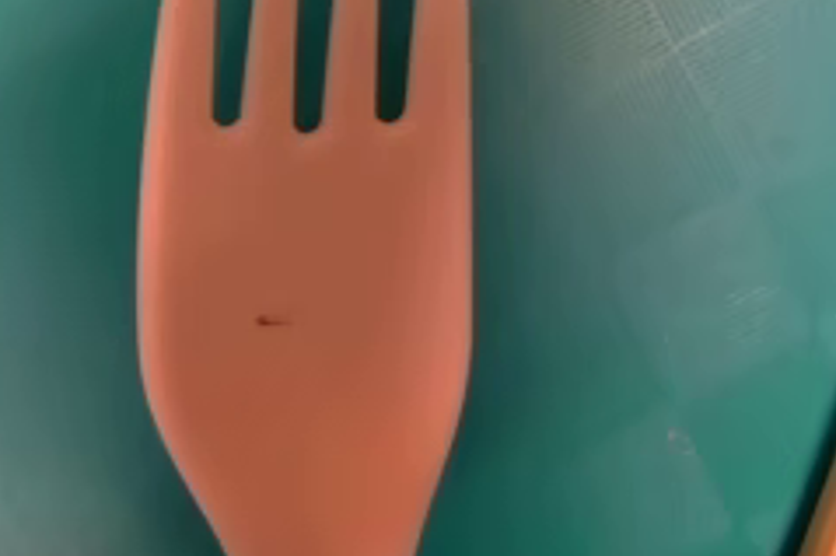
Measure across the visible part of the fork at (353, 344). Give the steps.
Real span ≈ 2.5 cm
Opposite edges: (141, 344), (470, 344)
Apparent span = 470 − 141 = 329 px
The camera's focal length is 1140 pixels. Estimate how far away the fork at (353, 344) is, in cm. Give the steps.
Depth = focal length × real span ÷ apparent span = 1140 × 2.5 ÷ 329 = 8.7 cm
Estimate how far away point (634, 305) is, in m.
0.091
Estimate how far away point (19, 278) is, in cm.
9.3
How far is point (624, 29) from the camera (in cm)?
8.7
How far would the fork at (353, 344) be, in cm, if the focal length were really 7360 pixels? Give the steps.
Depth = focal length × real span ÷ apparent span = 7360 × 2.5 ÷ 329 = 55.9 cm
